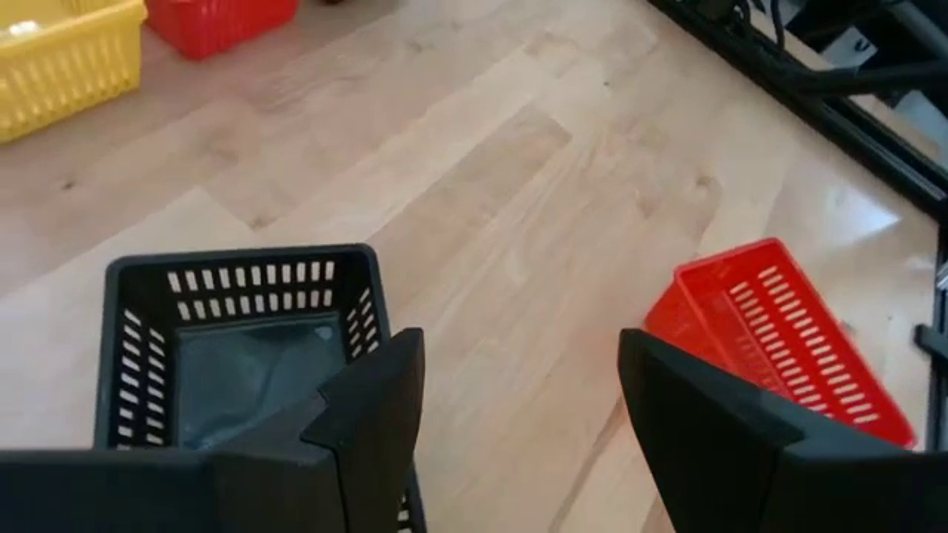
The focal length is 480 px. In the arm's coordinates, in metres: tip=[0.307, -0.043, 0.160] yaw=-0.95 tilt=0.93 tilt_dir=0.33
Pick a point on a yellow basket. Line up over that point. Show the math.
Yellow basket: pixel (70, 39)
Going straight down, the gripper lands at: (383, 461)
Offset right in the image ≈ -0.184 m
Offset up in the image ≈ 0.181 m
Image right, in the arm's axes = (cos(yaw), sin(yaw)) = (cos(-0.95), sin(-0.95)) = (0.582, -0.813)
Image up, in the arm's axes = (-sin(yaw), cos(yaw)) = (0.813, 0.582)
Move = offset right × image right + offset up × image up = -0.184 × (0.582, -0.813) + 0.181 × (0.813, 0.582) = (0.040, 0.255) m
New position = tip + move = (0.307, -0.043) + (0.040, 0.255) = (0.347, 0.212) m
Distance to move = √(0.040² + 0.255²) = 0.258 m
Lined up to begin with (within 0.02 m)? 0.258 ≥ 0.02, so no
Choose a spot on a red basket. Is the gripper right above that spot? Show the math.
Red basket: pixel (742, 313)
Going straight down, the gripper lands at: (383, 461)
Offset right in the image ≈ 0.261 m
Offset up in the image ≈ 0.117 m
Image right, in the arm's axes = (cos(yaw), sin(yaw)) = (cos(-0.95), sin(-0.95)) = (0.582, -0.813)
Image up, in the arm's axes = (-sin(yaw), cos(yaw)) = (0.813, 0.582)
Move = offset right × image right + offset up × image up = 0.261 × (0.582, -0.813) + 0.117 × (0.813, 0.582) = (0.247, -0.144) m
New position = tip + move = (0.307, -0.043) + (0.247, -0.144) = (0.554, -0.187) m
Distance to move = √(0.247² + (-0.144)²) = 0.286 m
Lined up (within 0.02 m)? 0.286 ≥ 0.02, so no
